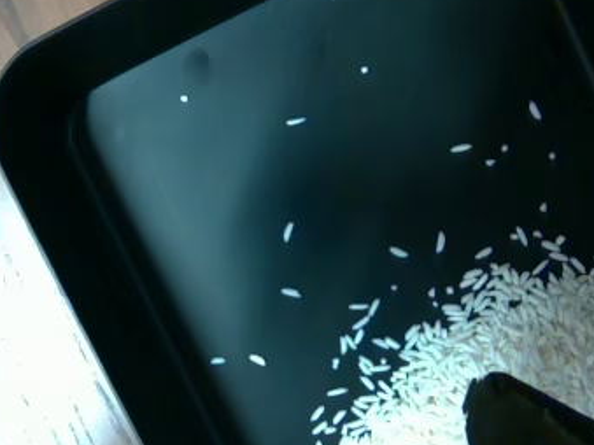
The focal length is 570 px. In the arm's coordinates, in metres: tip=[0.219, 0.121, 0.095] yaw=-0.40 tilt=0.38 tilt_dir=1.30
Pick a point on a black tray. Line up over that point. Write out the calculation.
Black tray: at (507, 6)
Where the gripper would land: (225, 281)
Offset right in the image ~ 0.090 m
Offset up in the image ~ 0.092 m
Image right, in the arm's axes = (cos(yaw), sin(yaw)) = (cos(-0.40), sin(-0.40)) = (0.921, -0.389)
Image up, in the arm's axes = (-sin(yaw), cos(yaw)) = (0.389, 0.921)
Move = offset right * image right + offset up * image up = 0.090 * (0.921, -0.389) + 0.092 * (0.389, 0.921) = (0.119, 0.050) m
Target = tip + move = (0.219, 0.121) + (0.119, 0.050) = (0.338, 0.171) m
Distance to move = sqrt(0.119**2 + 0.050**2) = 0.129 m
Lined up already (within 0.02 m)? 0.129 >= 0.02, so no
